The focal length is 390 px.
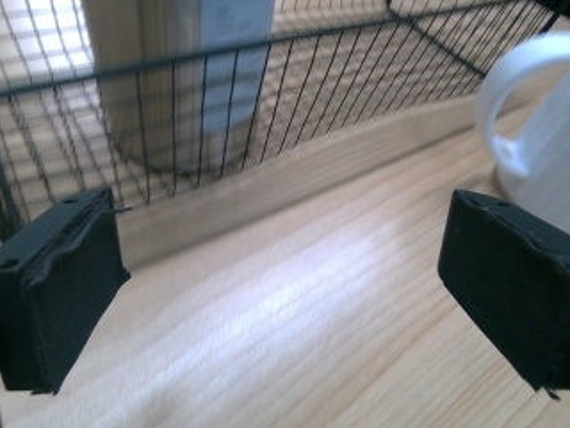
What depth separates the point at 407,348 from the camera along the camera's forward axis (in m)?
0.173

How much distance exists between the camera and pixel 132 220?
0.188 metres

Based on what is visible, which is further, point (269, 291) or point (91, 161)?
point (91, 161)

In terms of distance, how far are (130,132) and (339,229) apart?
0.119 m

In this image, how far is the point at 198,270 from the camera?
0.178 meters

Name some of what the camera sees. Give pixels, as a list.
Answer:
- can (182, 72)

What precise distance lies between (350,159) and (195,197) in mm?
100

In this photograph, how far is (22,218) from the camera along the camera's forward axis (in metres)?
0.176

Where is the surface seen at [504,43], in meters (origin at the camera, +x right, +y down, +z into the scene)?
(0.208, -0.162, 0.382)

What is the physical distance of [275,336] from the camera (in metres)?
0.166

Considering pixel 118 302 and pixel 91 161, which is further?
pixel 91 161

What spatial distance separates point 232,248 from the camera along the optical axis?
0.619 feet

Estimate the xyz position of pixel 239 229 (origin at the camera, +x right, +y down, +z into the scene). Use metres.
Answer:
(-0.024, 0.008, 0.197)

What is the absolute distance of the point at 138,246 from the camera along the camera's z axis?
180 mm

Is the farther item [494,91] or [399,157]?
[399,157]

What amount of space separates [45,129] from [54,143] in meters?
0.014

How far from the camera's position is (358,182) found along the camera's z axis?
233 mm
